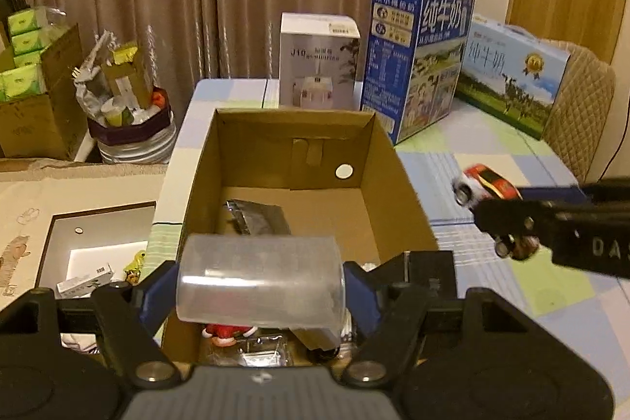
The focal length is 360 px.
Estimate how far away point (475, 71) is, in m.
0.704
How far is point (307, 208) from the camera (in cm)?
49.5
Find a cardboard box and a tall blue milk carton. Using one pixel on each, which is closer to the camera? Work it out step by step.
Cardboard box: pixel (319, 46), depth ≈ 56.4 cm
Tall blue milk carton: pixel (418, 33), depth ≈ 48.7 cm
Comparison: 48.7 < 56.4
Answer: tall blue milk carton
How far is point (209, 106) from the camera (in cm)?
71.8
